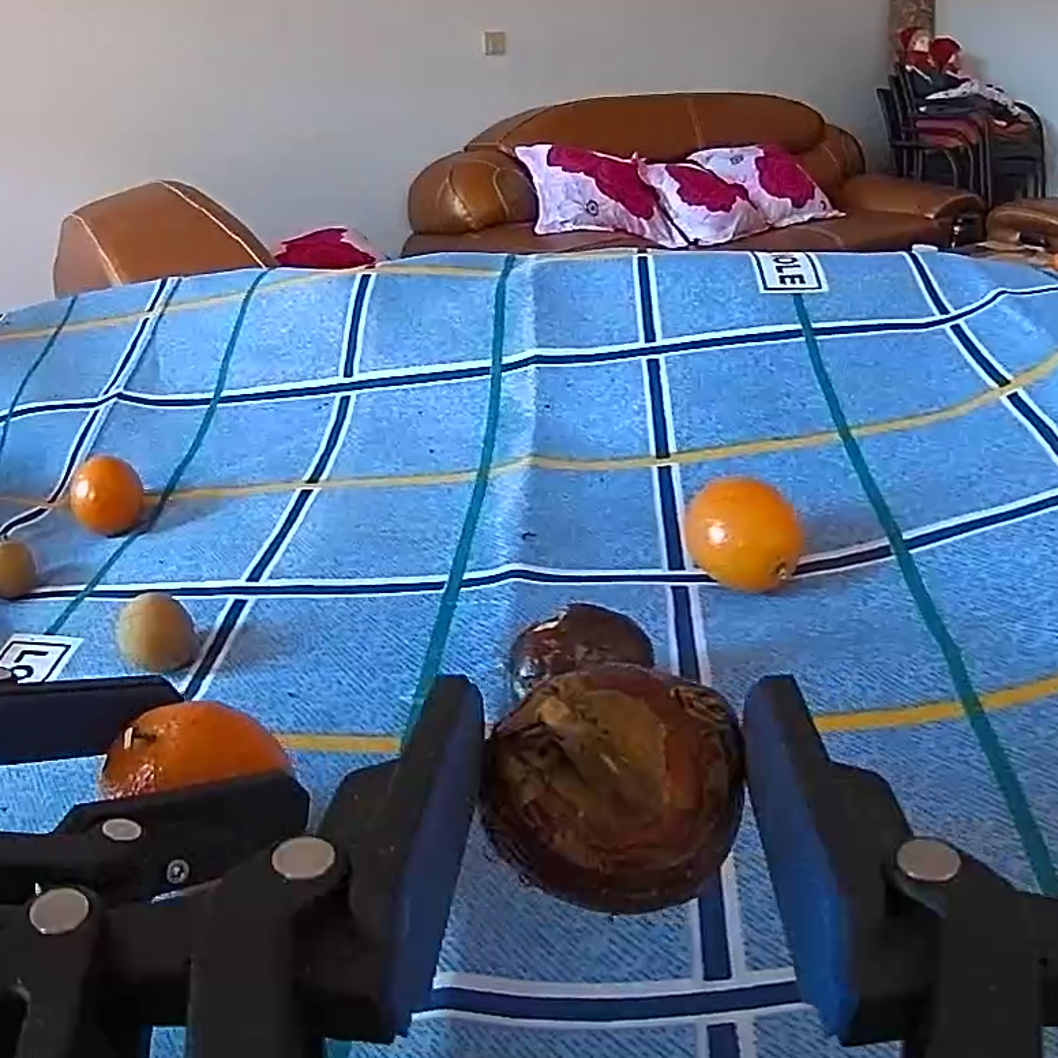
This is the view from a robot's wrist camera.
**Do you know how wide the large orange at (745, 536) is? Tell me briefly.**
About 0.040 metres, judging by the image.

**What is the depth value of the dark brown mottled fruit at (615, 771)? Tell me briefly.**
Approximately 0.110 metres.

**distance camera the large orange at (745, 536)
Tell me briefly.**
The large orange at (745, 536) sits about 0.262 metres away.

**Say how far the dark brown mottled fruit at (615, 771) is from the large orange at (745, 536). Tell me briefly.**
I get 0.159 metres.

